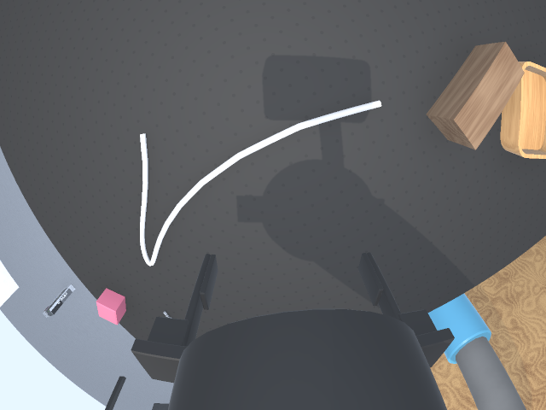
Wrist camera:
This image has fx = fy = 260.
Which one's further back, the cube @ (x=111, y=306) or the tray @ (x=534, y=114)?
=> The cube
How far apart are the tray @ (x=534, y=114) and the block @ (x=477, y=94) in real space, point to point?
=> 140 mm
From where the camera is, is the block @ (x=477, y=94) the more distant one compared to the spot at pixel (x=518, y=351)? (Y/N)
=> N
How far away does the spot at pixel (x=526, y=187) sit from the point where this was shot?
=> 197 mm
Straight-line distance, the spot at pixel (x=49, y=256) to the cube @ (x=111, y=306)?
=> 1831 mm
